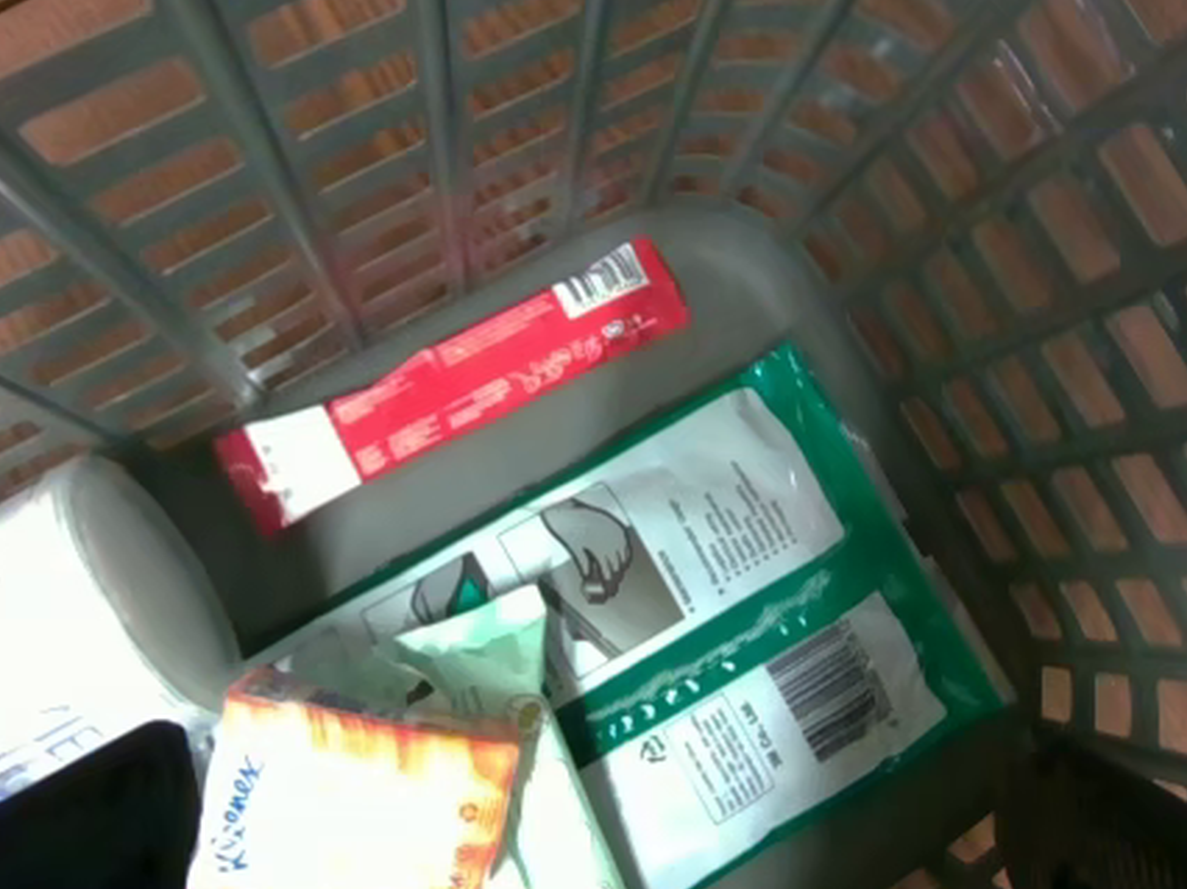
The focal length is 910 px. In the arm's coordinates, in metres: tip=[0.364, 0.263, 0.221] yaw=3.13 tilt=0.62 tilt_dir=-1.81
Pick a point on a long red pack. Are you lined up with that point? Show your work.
Long red pack: at (310, 452)
Going straight down, the gripper lands at: (492, 656)
Error right in the picture ≈ -0.057 m
Error up in the picture ≈ 0.060 m
Picture right, in the arm's axes = (cos(yaw), sin(yaw)) = (cos(3.13), sin(3.13)) = (-1.000, 0.012)
Picture up, in the arm's axes = (-sin(yaw), cos(yaw)) = (-0.012, -1.000)
Move = error right · picture right + error up · picture up = -0.057 · (-1.000, 0.012) + 0.060 · (-0.012, -1.000) = (0.056, -0.061) m
Target = tip + move = (0.364, 0.263) + (0.056, -0.061) = (0.420, 0.202) m
Distance to move = √(0.056² + (-0.061)²) = 0.083 m
Lined up (within 0.02 m)? 0.083 ≥ 0.02, so no
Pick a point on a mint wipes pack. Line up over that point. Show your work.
Mint wipes pack: at (762, 661)
Going straight down, the gripper lands at: (492, 656)
Error right in the picture ≈ 0.086 m
Error up in the picture ≈ -0.003 m
Picture right, in the arm's axes = (cos(yaw), sin(yaw)) = (cos(3.13), sin(3.13)) = (-1.000, 0.012)
Picture up, in the arm's axes = (-sin(yaw), cos(yaw)) = (-0.012, -1.000)
Move = error right · picture right + error up · picture up = 0.086 · (-1.000, 0.012) + (-0.003) · (-0.012, -1.000) = (-0.086, 0.004) m
Target = tip + move = (0.364, 0.263) + (-0.086, 0.004) = (0.278, 0.267) m
Distance to move = √((-0.086)² + 0.004²) = 0.086 m
Already lined up (within 0.02 m)? 0.086 ≥ 0.02, so no
